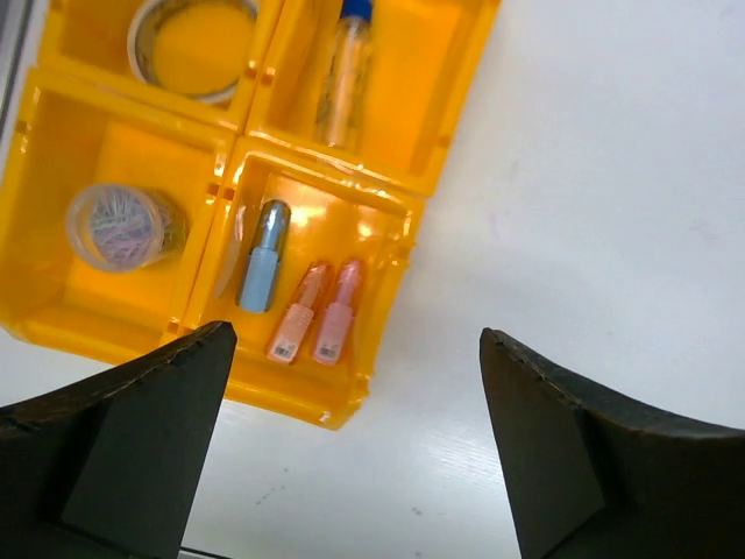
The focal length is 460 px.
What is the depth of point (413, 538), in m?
0.393
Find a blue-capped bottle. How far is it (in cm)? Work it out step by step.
Pixel: (342, 96)
Endpoints: (329, 71), (367, 76)
Apparent size = √((367 - 329)² + (76 - 71)²) = 38 px
Actual size ≈ 2.7 cm
Distance from the camera = focal length · actual size / apparent size = 460 · 2.7 / 38 = 32.7 cm
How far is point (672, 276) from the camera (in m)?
0.381
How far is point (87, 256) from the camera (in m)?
0.295
